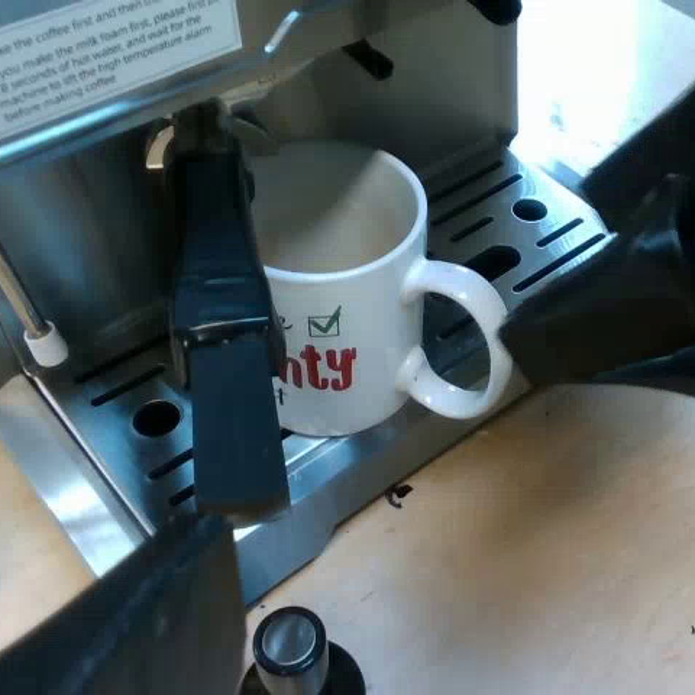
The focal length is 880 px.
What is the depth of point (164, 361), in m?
0.389
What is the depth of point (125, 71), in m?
0.208
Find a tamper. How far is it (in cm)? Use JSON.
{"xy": [290, 643], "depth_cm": 29.8}
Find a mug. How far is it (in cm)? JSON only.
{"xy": [338, 275], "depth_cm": 30.1}
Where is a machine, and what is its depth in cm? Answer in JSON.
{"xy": [424, 80], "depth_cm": 44.0}
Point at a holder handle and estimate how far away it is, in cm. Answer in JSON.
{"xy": [222, 348], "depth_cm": 21.7}
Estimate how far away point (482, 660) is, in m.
0.370
